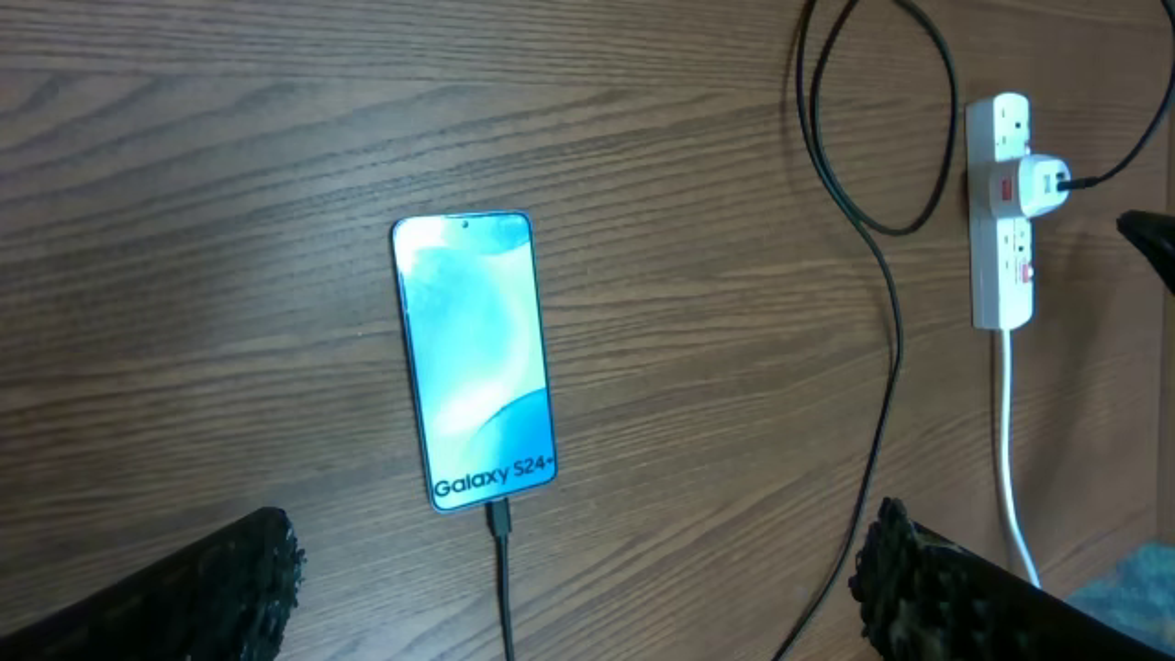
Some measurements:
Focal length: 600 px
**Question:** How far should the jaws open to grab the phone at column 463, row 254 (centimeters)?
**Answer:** about 7 cm

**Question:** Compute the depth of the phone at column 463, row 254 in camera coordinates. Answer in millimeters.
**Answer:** about 316 mm

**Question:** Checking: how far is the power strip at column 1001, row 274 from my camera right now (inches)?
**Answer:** about 21 in

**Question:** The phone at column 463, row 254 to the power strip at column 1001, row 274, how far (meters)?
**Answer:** about 0.48 m

